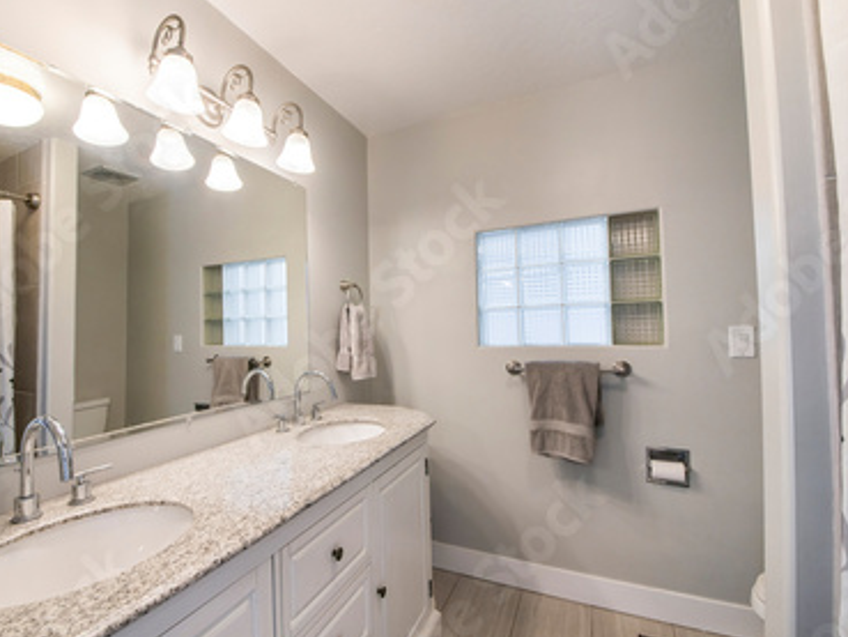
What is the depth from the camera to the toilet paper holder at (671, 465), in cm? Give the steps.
Opposite edges: (645, 467), (690, 467)
Actual size across the line of sight ≈ 19.0 cm
Size in pixels = 690 − 645 = 45 px
Focal length ≈ 380 px
Depth = focal length × actual size ÷ size in pixels = 380 × 19.0 ÷ 45 = 160.4 cm
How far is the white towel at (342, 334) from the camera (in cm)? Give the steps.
Opposite edges: (343, 303), (343, 373)
Actual size across the line of sight ≈ 35.4 cm
Size in pixels = 373 − 303 = 70 px
Depth = focal length × actual size ÷ size in pixels = 380 × 35.4 ÷ 70 = 192.2 cm
